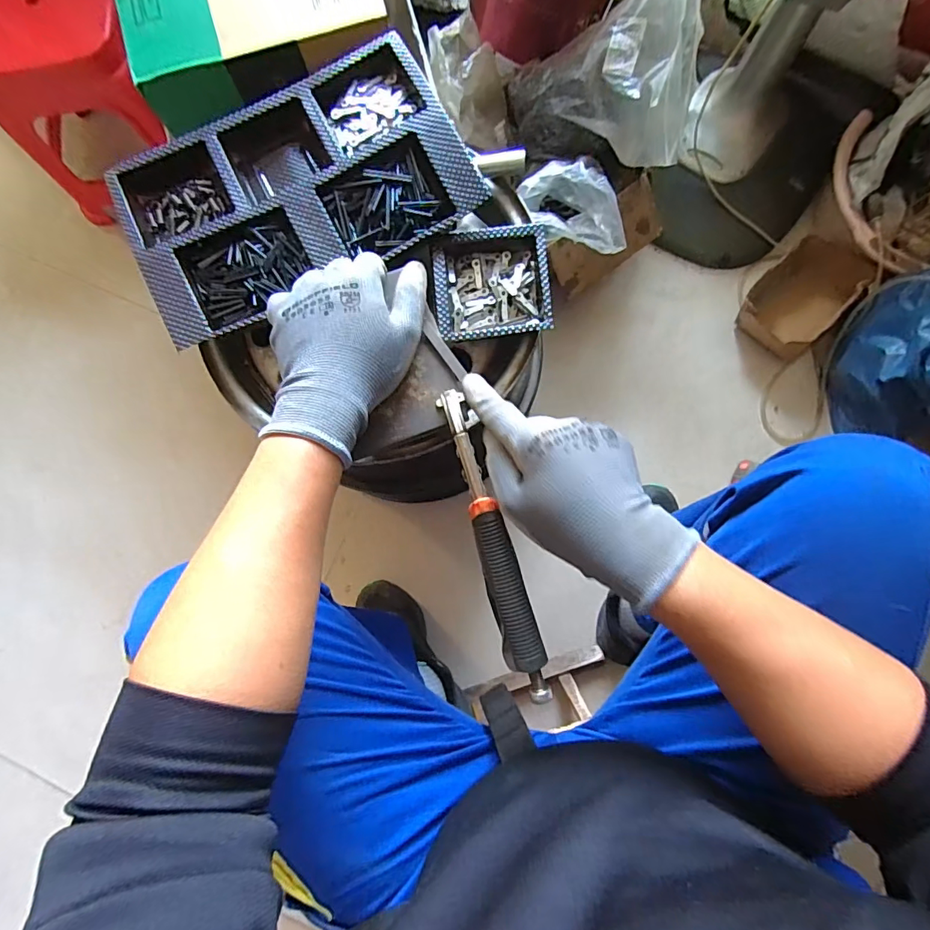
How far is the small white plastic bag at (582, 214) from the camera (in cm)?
66.4
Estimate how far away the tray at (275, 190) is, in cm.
48.1
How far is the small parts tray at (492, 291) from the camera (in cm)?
48.7
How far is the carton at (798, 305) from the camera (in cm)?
79.3
